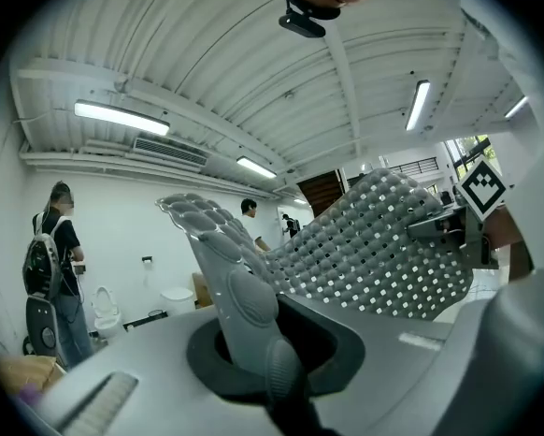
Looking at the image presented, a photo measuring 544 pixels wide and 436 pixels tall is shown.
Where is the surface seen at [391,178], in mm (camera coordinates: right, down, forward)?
(238, -82, 228)

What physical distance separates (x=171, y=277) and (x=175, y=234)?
73.2 centimetres

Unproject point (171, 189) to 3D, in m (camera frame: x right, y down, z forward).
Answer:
(-1.808, -0.528, 2.224)

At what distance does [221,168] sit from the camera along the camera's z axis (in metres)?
3.15

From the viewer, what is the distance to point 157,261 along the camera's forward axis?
183.6 cm

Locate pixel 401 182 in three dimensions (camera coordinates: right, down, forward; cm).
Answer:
(25.2, -7.1, 21.4)

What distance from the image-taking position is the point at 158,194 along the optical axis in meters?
2.03

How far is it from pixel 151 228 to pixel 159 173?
0.98 metres

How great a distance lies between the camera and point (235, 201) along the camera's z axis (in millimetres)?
3323

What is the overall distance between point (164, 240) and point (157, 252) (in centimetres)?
22.1

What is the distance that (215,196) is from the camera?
2.92 meters

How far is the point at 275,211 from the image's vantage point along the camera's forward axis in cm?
447.8

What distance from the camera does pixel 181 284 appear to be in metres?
2.05

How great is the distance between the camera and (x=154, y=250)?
6.044 ft

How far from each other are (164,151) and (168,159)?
18.6 centimetres

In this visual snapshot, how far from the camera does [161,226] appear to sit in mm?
1995
